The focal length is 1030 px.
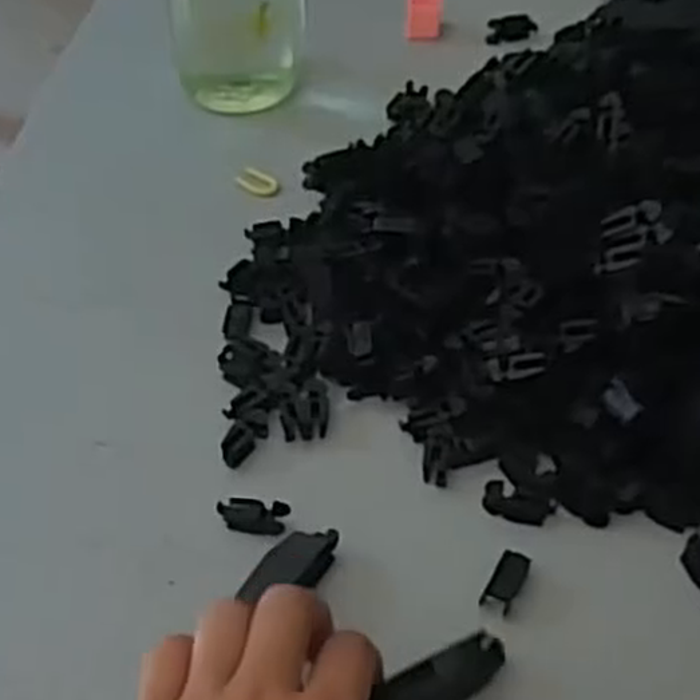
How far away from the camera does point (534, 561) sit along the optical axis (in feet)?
1.365

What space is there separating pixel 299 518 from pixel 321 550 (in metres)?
0.027

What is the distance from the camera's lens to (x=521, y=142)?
0.558 m

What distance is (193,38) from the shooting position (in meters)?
0.600

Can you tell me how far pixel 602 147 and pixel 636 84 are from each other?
0.066 meters

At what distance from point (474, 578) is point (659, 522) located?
0.082m

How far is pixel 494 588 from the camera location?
15.77 inches

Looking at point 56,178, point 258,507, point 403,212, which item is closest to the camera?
point 258,507

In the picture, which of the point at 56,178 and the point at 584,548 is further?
the point at 56,178

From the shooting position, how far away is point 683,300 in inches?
18.34

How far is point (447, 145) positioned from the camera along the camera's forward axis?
1.858 ft

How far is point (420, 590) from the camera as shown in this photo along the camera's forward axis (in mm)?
407

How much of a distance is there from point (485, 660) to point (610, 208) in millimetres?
222

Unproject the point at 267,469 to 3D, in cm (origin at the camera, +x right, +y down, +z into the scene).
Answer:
(-3.7, 5.3, 44.7)

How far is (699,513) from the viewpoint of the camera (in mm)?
428

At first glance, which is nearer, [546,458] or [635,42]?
[546,458]

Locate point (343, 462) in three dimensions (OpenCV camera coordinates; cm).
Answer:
(-0.3, 5.0, 45.1)

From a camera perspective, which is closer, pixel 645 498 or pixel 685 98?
pixel 645 498

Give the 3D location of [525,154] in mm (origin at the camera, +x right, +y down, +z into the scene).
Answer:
(85, -93, 543)

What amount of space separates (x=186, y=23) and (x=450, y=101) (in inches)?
5.97

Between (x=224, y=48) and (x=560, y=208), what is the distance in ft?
0.699

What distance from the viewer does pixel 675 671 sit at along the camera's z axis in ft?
1.264

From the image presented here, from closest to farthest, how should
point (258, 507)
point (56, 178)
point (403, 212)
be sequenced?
point (258, 507) < point (403, 212) < point (56, 178)
